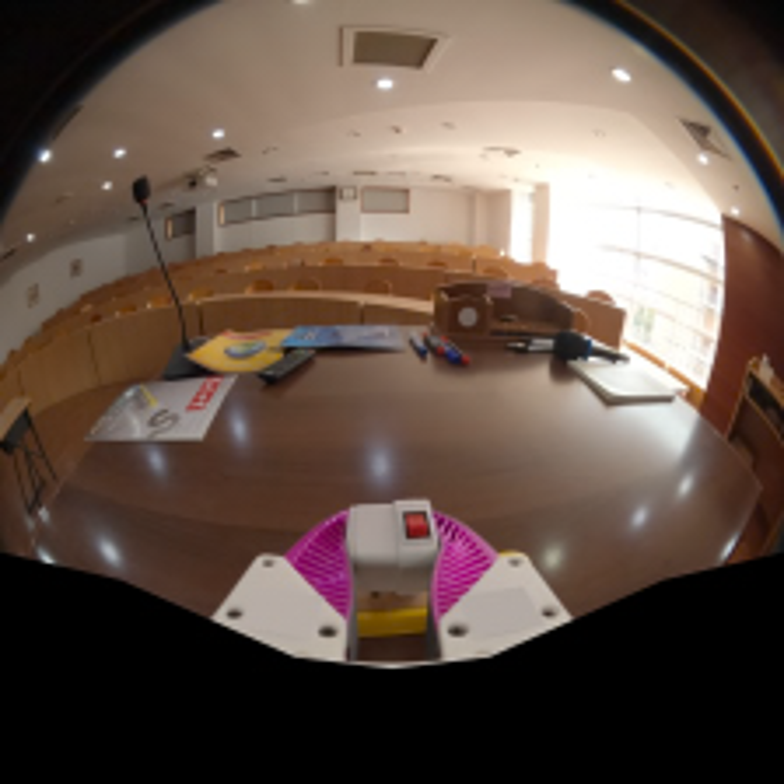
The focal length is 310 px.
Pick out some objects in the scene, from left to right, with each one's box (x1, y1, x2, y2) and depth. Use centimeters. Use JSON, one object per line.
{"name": "white magazine", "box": [88, 374, 234, 441], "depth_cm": 40.8}
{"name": "black microphone", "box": [133, 175, 210, 382], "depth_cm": 53.4}
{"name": "yellow book", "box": [189, 329, 290, 374], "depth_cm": 64.2}
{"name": "black remote control", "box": [259, 350, 315, 385], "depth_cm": 59.2}
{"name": "blue book", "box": [280, 326, 406, 350], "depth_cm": 73.5}
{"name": "wooden desk organizer", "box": [434, 280, 588, 340], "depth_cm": 83.6}
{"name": "black microphone", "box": [508, 329, 630, 364], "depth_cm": 64.9}
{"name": "white notebook", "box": [567, 360, 676, 402], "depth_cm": 52.6}

